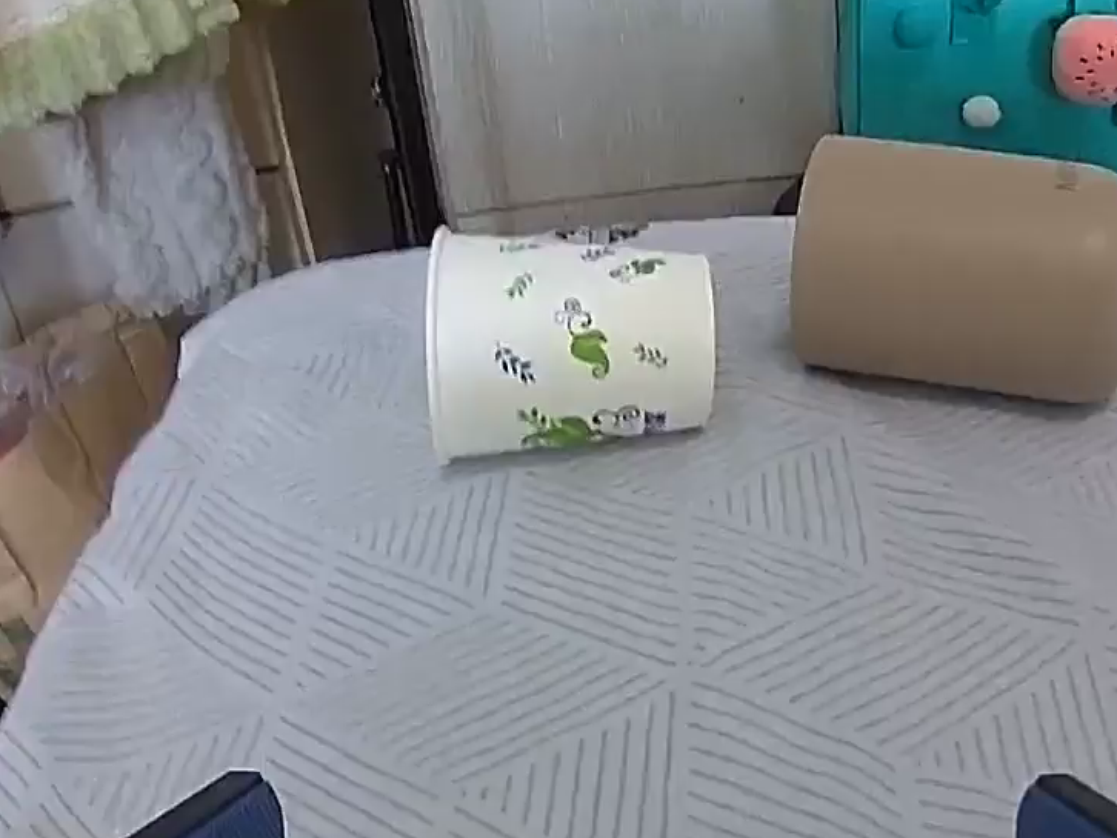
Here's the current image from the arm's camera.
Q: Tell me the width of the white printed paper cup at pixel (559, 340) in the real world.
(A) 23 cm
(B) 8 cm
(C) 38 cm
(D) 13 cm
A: (B) 8 cm
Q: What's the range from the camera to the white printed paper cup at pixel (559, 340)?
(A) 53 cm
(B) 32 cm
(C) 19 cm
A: (B) 32 cm
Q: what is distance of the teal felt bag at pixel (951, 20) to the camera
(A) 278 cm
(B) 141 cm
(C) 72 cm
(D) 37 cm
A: (C) 72 cm
